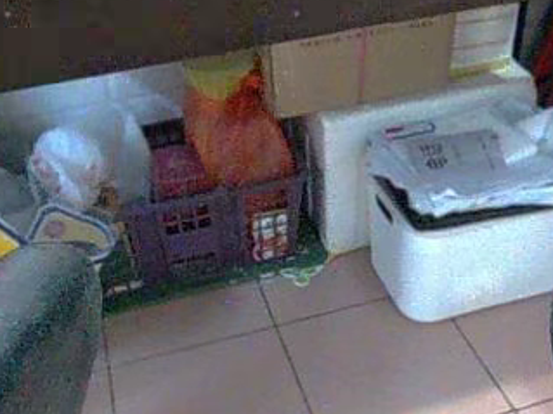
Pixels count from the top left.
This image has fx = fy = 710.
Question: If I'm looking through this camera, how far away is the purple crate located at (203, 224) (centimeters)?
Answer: 111.1 centimeters

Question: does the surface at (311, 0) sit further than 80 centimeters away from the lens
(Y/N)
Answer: N

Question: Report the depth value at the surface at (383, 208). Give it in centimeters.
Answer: 104.1 centimeters

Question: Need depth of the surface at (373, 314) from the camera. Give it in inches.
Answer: 42.9 inches

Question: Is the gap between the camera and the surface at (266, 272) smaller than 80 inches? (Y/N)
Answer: Y

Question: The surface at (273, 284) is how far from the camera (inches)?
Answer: 45.4 inches

